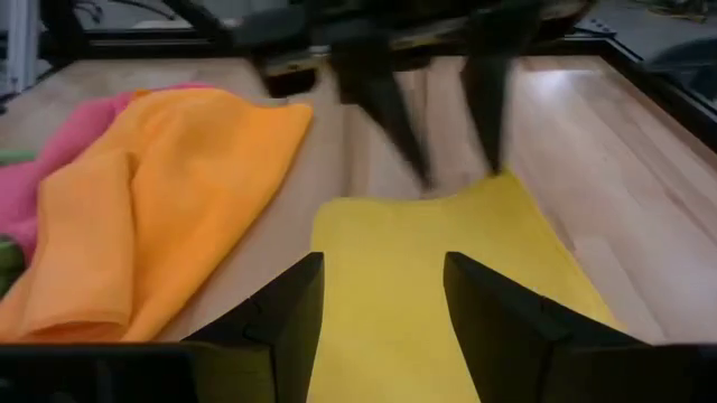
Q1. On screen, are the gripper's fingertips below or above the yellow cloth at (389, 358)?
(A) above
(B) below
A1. A

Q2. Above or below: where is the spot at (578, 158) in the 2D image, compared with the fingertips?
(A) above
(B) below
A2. A

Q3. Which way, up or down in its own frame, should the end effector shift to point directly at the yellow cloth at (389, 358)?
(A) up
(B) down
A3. B

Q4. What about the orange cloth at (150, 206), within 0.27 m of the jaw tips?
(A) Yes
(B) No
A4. A

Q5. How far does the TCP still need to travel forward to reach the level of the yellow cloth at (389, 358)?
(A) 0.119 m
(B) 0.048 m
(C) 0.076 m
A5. B

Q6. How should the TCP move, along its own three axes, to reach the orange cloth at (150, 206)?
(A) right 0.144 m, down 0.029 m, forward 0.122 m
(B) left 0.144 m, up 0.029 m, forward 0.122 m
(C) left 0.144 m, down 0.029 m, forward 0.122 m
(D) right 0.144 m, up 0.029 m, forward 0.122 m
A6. C

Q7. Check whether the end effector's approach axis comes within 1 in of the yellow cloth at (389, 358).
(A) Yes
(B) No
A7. B

